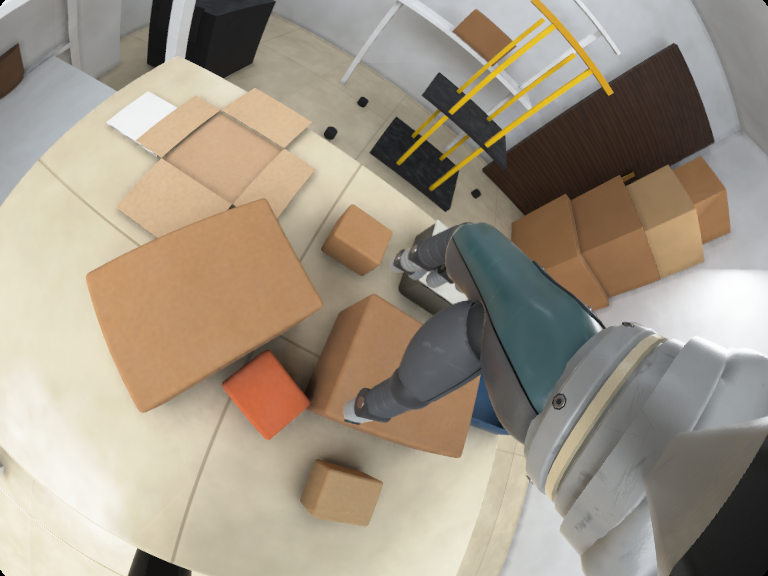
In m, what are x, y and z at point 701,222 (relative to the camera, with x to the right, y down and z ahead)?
(2.226, -0.459, 1.074)

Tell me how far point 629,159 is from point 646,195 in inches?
25.03

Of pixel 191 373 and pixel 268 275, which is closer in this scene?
pixel 191 373

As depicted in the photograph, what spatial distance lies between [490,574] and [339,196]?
2.408 metres

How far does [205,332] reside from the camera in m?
0.192

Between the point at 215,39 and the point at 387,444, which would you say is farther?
the point at 215,39

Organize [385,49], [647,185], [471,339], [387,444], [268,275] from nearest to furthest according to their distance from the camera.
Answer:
[471,339], [268,275], [387,444], [647,185], [385,49]

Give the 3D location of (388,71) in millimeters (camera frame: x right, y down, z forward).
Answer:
(40, -1928, 2051)

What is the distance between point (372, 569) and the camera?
259mm

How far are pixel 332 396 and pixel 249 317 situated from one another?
9.8 cm

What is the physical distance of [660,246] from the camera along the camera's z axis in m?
1.283

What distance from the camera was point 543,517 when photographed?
4.335 ft

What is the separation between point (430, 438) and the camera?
27.2cm

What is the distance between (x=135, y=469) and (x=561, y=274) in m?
2.223

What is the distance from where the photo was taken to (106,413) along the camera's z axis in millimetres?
174

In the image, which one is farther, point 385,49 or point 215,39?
point 385,49

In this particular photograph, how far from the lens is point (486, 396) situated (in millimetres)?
457

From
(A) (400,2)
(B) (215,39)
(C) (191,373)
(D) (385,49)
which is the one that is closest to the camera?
(C) (191,373)

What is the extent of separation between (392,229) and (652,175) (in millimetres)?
2230

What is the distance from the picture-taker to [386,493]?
313mm

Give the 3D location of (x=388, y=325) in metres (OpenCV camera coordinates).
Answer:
(0.005, 0.038, 0.287)

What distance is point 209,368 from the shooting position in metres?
0.186

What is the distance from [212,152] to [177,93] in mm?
161
